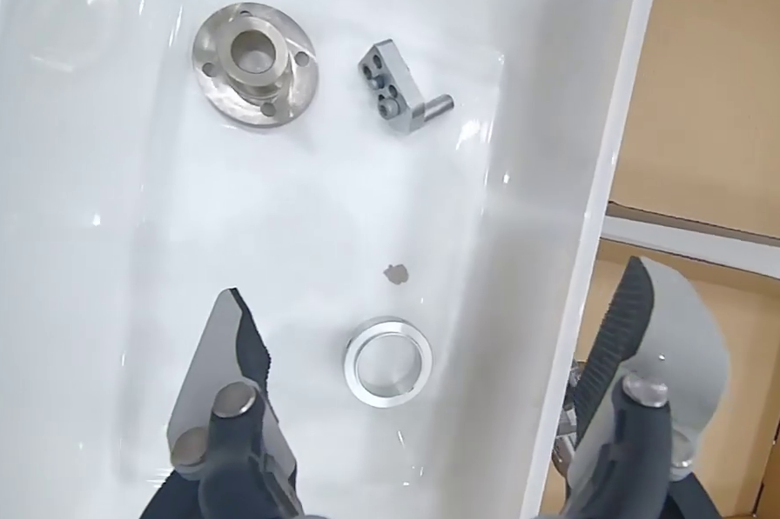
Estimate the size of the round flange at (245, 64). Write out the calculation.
Actual size ≈ 5.5 cm
Endpoints: (193, 64), (317, 64)
Size in the image = 317 - 193 = 124 px
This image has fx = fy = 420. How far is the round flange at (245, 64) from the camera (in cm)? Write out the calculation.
Depth = focal length × actual size / size in the image = 420 × 5.5 / 124 = 18.6 cm
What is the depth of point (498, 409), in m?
0.202
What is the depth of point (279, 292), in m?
0.223
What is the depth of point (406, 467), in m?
0.253
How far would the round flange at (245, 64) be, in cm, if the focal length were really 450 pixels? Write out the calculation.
Depth = focal length × actual size / size in the image = 450 × 5.5 / 124 = 20.0 cm
